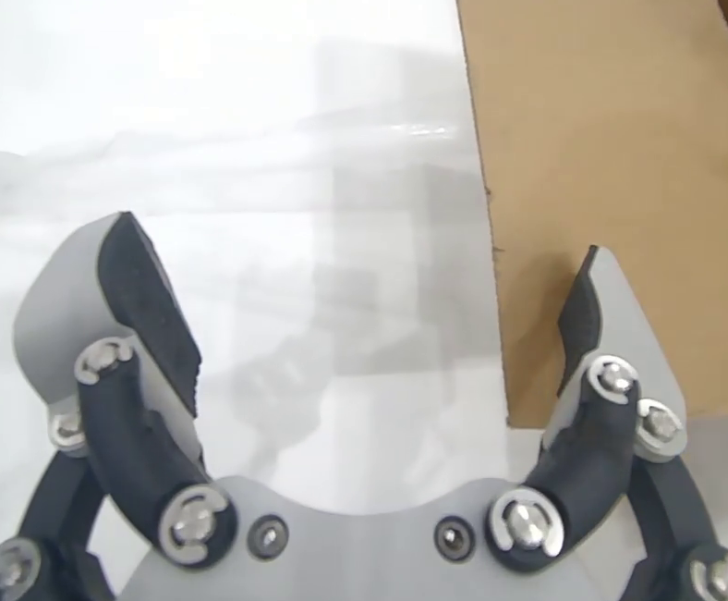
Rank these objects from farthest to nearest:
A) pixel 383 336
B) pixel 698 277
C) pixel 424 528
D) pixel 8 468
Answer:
1. pixel 383 336
2. pixel 8 468
3. pixel 698 277
4. pixel 424 528

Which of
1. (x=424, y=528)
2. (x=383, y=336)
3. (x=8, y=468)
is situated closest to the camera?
(x=424, y=528)

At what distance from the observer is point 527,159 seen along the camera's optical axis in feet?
0.459

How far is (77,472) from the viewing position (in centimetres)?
7.8

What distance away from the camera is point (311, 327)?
10.16 inches

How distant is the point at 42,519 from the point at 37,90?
0.829ft

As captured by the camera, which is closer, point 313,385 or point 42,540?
point 42,540

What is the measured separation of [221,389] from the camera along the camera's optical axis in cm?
23.7

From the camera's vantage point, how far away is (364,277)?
273 millimetres

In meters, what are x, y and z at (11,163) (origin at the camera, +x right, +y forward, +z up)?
(-0.187, 0.217, 0.071)

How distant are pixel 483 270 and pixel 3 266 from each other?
0.278 m

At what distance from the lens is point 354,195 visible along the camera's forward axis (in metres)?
0.280

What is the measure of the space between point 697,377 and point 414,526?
11.9 cm

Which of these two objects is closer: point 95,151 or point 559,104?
point 559,104

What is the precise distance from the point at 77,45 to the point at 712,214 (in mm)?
328

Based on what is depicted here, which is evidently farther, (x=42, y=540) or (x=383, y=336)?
(x=383, y=336)

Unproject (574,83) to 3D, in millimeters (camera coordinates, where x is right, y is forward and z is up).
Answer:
(75, 147, 77)

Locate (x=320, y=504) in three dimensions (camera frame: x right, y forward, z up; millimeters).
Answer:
(-23, 246, -105)

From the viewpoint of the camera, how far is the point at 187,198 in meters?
0.245

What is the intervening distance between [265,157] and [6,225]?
0.461 feet

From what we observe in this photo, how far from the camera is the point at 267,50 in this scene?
274 millimetres

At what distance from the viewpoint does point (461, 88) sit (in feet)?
1.062

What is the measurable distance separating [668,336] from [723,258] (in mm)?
36
